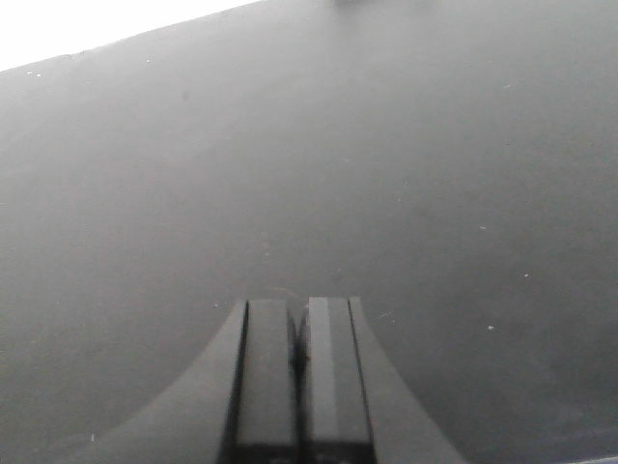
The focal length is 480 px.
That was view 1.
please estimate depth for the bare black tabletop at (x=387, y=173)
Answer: roughly 34.2 cm
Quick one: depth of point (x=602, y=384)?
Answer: roughly 19.4 cm
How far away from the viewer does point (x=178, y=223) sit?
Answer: roughly 35.4 cm
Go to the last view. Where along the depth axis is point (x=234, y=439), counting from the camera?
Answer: roughly 7.4 cm
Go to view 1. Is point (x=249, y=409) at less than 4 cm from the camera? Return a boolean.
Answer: false
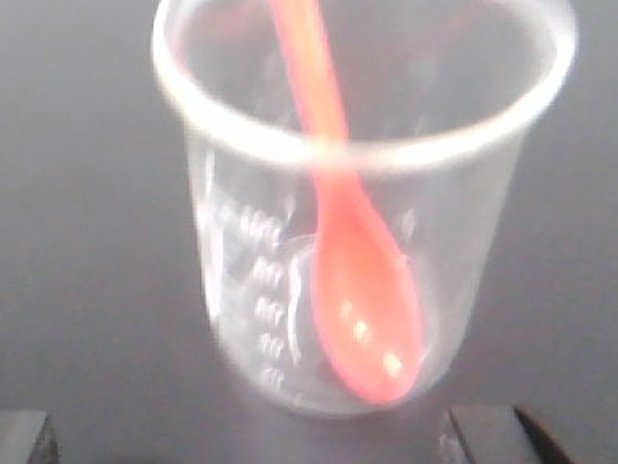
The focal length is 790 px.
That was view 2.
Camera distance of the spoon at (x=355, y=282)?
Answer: roughly 14.2 cm
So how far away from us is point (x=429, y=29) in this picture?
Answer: roughly 16.0 cm
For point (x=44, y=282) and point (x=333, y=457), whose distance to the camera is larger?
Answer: point (x=44, y=282)
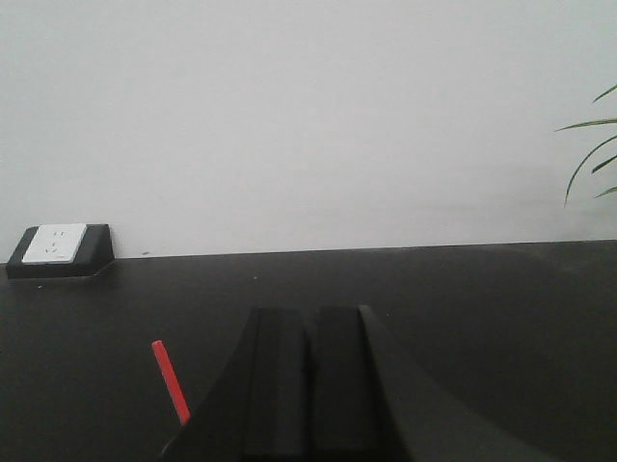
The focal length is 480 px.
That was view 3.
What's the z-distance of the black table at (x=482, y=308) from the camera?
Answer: roughly 63.1 cm
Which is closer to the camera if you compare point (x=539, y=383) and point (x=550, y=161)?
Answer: point (x=539, y=383)
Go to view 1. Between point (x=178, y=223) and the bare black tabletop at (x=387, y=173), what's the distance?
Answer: roughly 15.8 cm
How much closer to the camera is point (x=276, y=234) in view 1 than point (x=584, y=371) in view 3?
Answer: 16.9 cm
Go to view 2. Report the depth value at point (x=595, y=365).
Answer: roughly 17.6 cm
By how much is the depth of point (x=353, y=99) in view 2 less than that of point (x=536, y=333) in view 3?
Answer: 38.2 cm
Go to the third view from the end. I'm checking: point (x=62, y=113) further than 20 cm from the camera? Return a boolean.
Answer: true
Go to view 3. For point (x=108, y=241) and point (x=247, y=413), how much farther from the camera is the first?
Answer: roughly 80.3 cm
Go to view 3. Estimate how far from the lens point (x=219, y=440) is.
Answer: roughly 7.2 cm
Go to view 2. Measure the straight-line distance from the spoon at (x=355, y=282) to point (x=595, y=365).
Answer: roughly 6.6 cm
